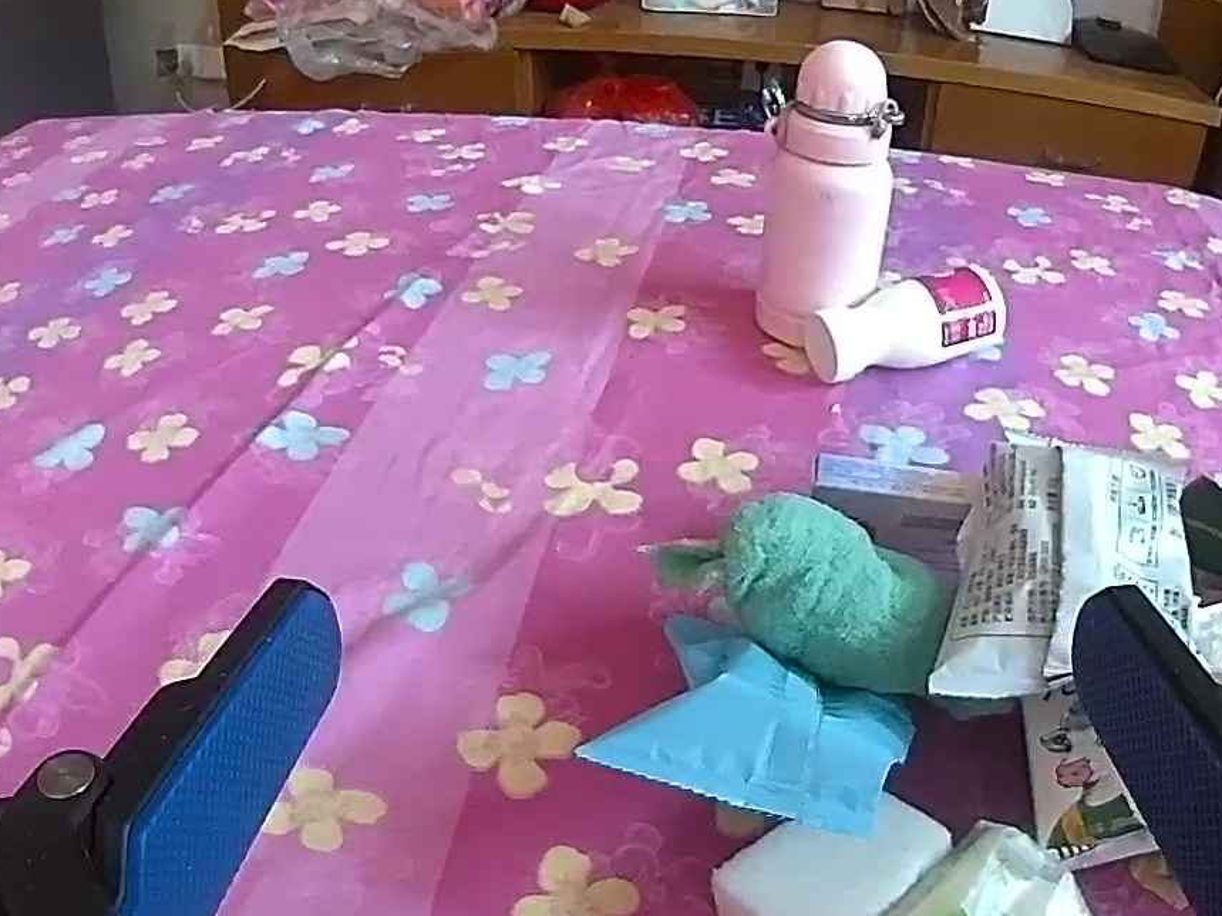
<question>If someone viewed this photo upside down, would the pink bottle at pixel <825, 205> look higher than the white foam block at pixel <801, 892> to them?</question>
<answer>no</answer>
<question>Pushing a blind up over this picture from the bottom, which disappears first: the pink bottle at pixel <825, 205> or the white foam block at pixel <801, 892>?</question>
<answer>the white foam block</answer>
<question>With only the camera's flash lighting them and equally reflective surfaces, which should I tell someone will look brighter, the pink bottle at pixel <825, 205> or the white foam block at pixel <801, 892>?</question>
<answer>the white foam block</answer>
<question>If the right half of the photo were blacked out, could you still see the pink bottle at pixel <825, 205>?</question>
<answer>no</answer>
